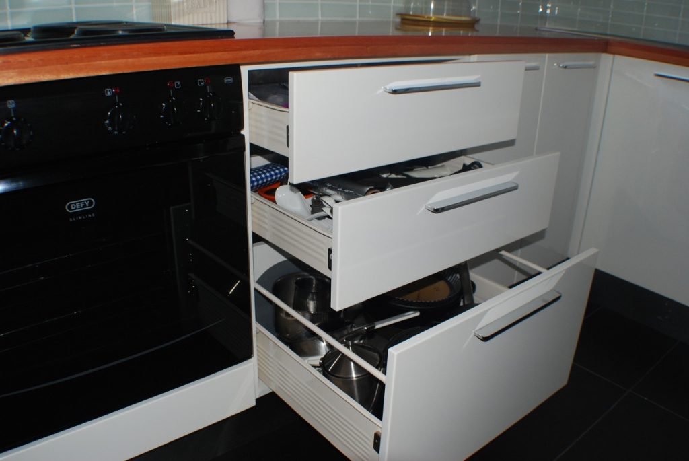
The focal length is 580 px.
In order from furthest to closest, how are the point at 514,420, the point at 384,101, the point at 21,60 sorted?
1. the point at 514,420
2. the point at 384,101
3. the point at 21,60

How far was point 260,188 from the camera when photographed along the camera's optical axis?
1.23 m

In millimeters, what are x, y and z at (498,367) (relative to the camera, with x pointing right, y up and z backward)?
(295, -261, -1109)

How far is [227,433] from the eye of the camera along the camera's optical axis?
127 centimetres

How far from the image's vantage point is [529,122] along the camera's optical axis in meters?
1.57

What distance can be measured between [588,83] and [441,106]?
76 cm

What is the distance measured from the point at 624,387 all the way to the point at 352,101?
3.53ft

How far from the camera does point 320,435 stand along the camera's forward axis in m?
1.28

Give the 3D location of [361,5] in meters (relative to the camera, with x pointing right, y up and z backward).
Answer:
(0.05, 0.66, -1.71)

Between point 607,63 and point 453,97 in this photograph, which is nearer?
point 453,97

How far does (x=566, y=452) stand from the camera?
4.17 ft

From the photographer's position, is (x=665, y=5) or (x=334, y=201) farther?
(x=665, y=5)

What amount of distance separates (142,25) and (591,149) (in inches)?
53.3

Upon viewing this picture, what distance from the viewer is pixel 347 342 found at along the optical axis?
3.82ft

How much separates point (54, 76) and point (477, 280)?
1083 mm

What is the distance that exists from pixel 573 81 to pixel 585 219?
0.46 metres

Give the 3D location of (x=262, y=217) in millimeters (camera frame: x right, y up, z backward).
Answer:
(-160, 25, -1131)

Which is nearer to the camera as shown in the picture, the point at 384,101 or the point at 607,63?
the point at 384,101

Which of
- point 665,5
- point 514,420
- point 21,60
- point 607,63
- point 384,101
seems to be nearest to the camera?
point 21,60

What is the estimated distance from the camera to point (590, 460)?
4.12 feet

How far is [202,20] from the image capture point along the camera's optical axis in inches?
48.9

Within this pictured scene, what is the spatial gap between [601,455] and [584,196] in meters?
0.84

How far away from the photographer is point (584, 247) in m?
1.87
